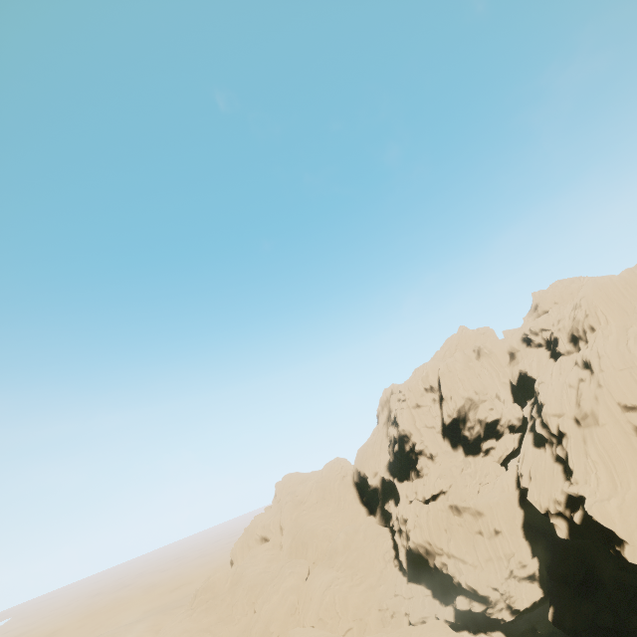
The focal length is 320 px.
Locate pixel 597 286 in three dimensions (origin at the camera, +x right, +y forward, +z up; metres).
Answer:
(44.65, 50.94, 5.17)

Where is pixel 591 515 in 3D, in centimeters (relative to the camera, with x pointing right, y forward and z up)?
(2793, 3256, -2010)

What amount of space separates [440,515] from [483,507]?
6873mm

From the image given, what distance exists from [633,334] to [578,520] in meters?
24.8

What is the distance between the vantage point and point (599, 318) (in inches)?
1861

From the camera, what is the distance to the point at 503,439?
60.3 metres

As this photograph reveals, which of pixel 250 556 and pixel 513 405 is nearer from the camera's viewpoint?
pixel 513 405

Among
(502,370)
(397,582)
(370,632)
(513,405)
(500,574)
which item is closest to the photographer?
(500,574)

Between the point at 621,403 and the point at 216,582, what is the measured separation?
76157 mm

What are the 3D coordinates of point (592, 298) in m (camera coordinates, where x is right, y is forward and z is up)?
(42.86, 49.78, 3.19)

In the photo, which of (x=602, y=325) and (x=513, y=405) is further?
(x=513, y=405)

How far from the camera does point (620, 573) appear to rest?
112 feet

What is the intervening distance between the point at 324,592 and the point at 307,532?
623 inches

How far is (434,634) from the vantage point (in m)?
37.5

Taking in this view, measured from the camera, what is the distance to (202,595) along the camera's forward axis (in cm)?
6247

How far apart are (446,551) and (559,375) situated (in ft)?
107

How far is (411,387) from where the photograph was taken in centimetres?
6128

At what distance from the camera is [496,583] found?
4547 centimetres

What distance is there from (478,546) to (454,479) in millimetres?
10131

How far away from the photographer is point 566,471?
41.9m

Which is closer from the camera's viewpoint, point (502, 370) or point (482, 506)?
point (482, 506)

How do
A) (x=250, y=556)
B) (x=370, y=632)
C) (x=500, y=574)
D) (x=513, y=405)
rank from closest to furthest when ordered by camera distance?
1. (x=500, y=574)
2. (x=370, y=632)
3. (x=513, y=405)
4. (x=250, y=556)

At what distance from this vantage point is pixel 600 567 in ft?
119
